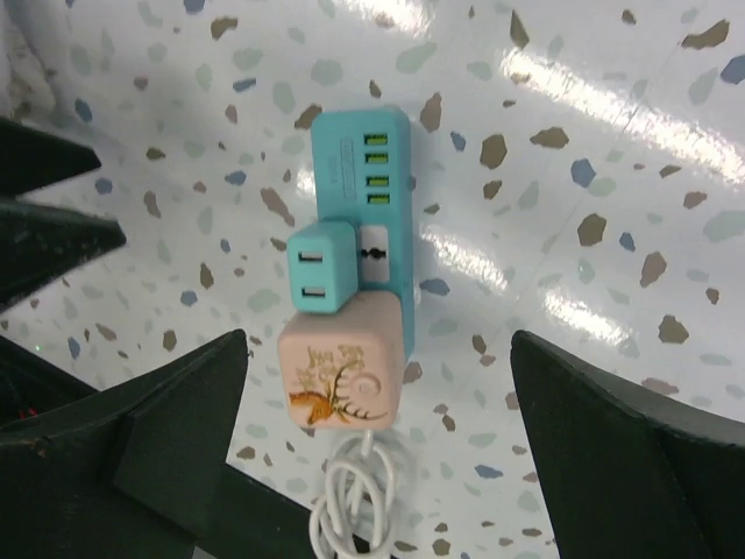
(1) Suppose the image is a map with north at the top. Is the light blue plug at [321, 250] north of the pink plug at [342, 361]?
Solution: Yes.
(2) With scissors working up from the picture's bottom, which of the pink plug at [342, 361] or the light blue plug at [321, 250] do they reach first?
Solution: The pink plug.
